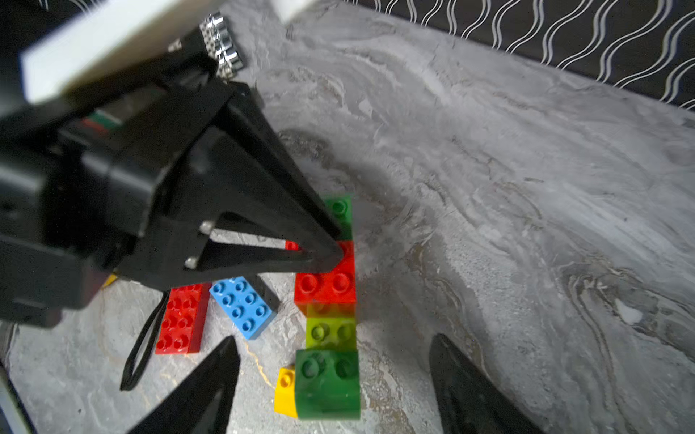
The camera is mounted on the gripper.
depth of the spot at (53,346) In camera coordinates, the spot at (53,346) has a depth of 25.0 cm.
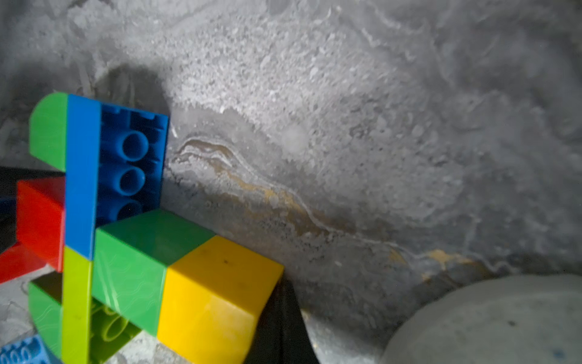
depth of the spot at (406,265) In camera coordinates, the spot at (406,265) has a depth of 8.2 cm.
